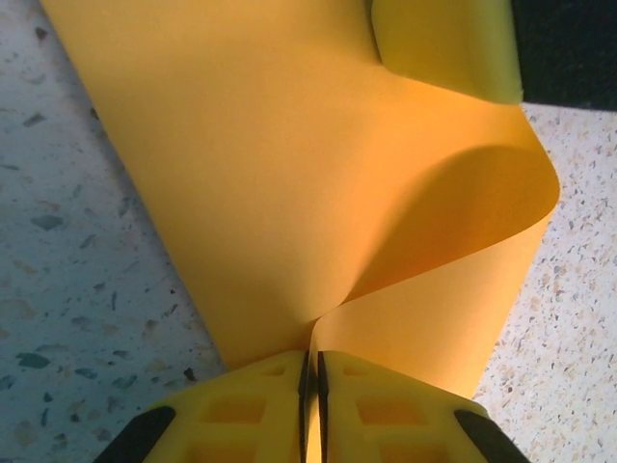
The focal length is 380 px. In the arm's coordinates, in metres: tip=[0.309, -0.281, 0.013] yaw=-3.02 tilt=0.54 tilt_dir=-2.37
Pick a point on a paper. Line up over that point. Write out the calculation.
Paper: at (350, 204)
Where the gripper would land: (310, 365)
Offset right in the image ≈ 0.009 m
Offset up in the image ≈ 0.040 m
Image right, in the arm's axes = (cos(yaw), sin(yaw)) = (cos(-3.02), sin(-3.02)) = (-0.993, -0.121)
Image up, in the arm's axes = (-sin(yaw), cos(yaw)) = (0.121, -0.993)
Move = offset right × image right + offset up × image up = 0.009 × (-0.993, -0.121) + 0.040 × (0.121, -0.993) = (-0.004, -0.041) m
Target = tip + move = (0.309, -0.281) + (-0.004, -0.041) = (0.305, -0.322) m
Distance to move = √((-0.004)² + (-0.041)²) = 0.041 m
Lined up already (within 0.02 m)? 0.041 ≥ 0.02, so no
